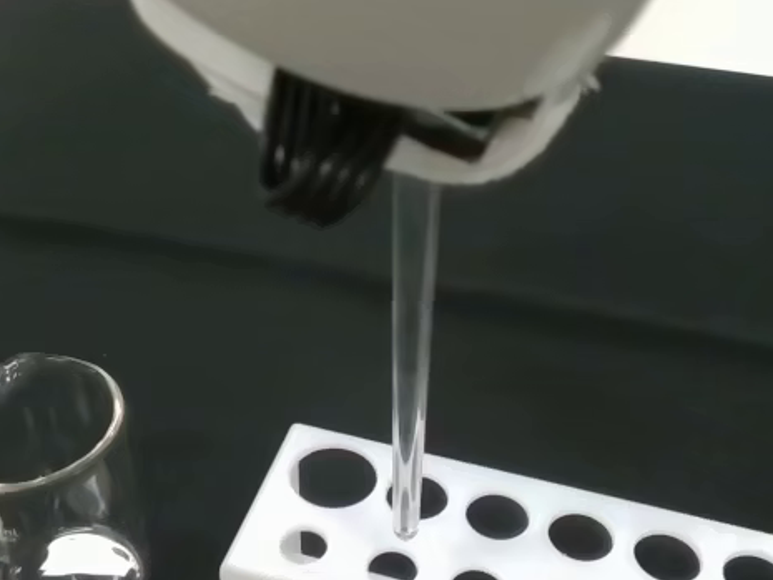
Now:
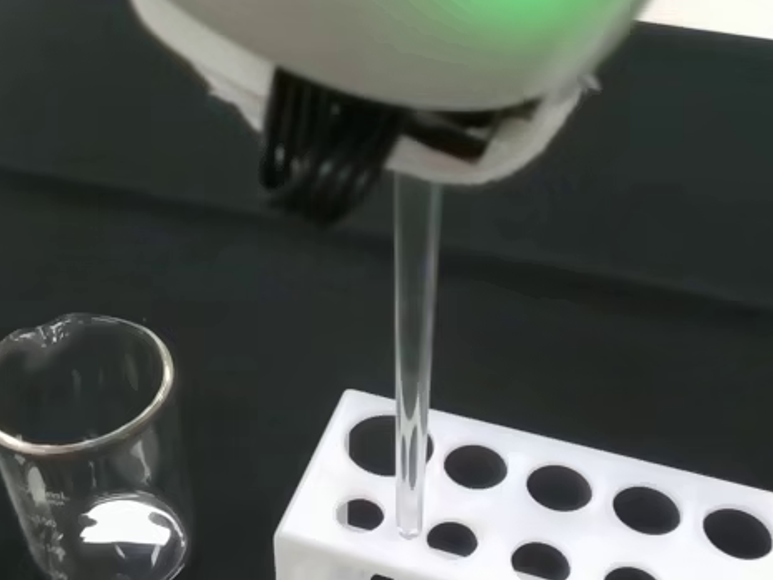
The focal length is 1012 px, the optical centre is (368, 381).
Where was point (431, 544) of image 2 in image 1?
[372, 573]
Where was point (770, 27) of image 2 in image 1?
[719, 61]
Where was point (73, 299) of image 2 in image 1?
[42, 339]
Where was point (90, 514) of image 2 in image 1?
[49, 548]
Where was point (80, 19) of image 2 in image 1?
[45, 57]
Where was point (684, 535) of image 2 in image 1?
[614, 561]
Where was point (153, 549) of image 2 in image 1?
out of view
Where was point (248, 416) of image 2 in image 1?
[205, 448]
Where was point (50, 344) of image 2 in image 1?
[4, 384]
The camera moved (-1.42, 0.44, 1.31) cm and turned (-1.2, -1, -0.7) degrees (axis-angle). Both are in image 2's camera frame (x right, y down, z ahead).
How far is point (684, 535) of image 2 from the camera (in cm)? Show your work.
In image 1: (614, 561)
Lens distortion: small
With the camera's turn undone = (614, 561) rotated by (1.2, 1, 0.7) degrees = (630, 543)
Parallax in x = 630 - 684 = -54 px
Pixels from centre = 630 - 368 = 262 px
Depth = (focal length × move right - pixels from centre × move ahead) / parallax = (1012 × (-1.42) - 262 × 1.31) / (-54) = (-1437.04 - 343.22) / (-54) = -1780.26 / (-54) = 33.0 cm
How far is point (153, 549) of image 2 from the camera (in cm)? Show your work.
In image 1: out of view, so can't triangulate
Estimated depth ≈ 40.6 cm
